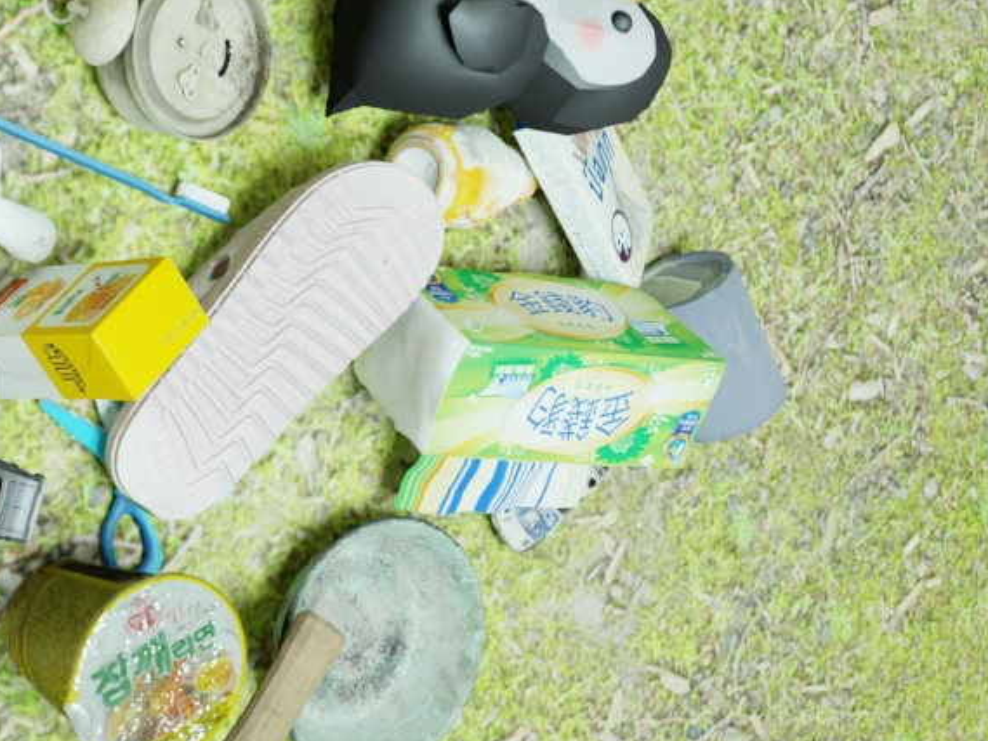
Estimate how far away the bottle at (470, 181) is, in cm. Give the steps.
Edge pixels: (422, 123), (501, 212)
Physical size across the view ≈ 7.1 cm
Apparent size = √((501 − 422)² + (212 − 123)²) = 119 px
Focal length ≈ 1590 px
Depth = focal length × physical size / apparent size = 1590 × 7.1 / 119 = 94.9 cm
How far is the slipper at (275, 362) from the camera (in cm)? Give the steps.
Edge pixels: (411, 173), (113, 482)
Physical size across the view ≈ 23.6 cm
Apparent size = √((411 − 113)² + (482 − 173)²) = 429 px
Depth = focal length × physical size / apparent size = 1590 × 23.6 / 429 = 87.5 cm
